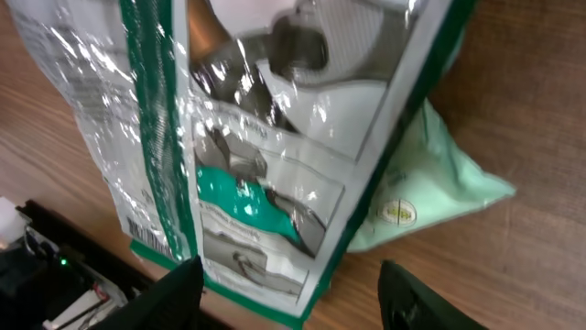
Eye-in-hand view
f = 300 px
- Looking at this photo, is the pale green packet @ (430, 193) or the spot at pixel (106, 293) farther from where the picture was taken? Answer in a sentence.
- Of the pale green packet @ (430, 193) and the spot at pixel (106, 293), the camera is farther from the spot at pixel (106, 293).
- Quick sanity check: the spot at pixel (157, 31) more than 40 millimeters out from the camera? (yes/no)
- Yes.
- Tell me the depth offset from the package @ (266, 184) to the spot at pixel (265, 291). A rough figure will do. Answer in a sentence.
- The camera's distance to the spot at pixel (265, 291) is greater than its distance to the package @ (266, 184) by 53 millimeters.
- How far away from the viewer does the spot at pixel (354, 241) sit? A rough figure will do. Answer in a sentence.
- The z-distance from the camera to the spot at pixel (354, 241) is 119 millimeters.
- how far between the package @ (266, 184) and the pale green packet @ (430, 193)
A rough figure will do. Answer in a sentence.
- The estimated distance from the pale green packet @ (430, 193) to the package @ (266, 184) is 49 millimeters.
